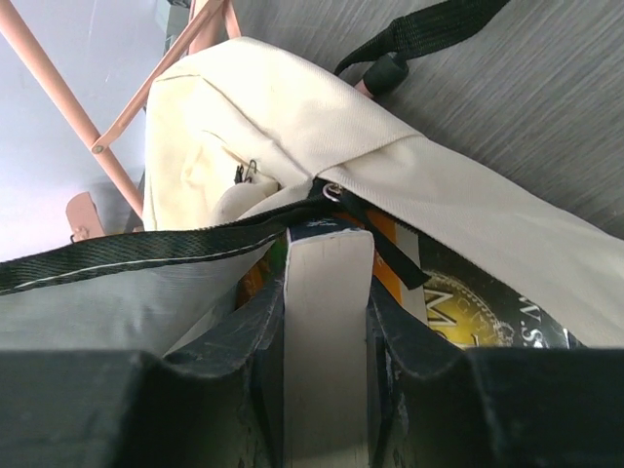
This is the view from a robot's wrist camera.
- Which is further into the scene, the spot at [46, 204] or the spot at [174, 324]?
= spot at [46, 204]
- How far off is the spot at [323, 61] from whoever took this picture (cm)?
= 32.3
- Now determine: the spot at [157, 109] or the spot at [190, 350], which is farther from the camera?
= spot at [157, 109]
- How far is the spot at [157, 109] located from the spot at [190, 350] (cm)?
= 21.4
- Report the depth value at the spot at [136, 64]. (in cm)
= 49.1
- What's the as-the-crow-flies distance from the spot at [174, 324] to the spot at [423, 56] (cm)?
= 21.4
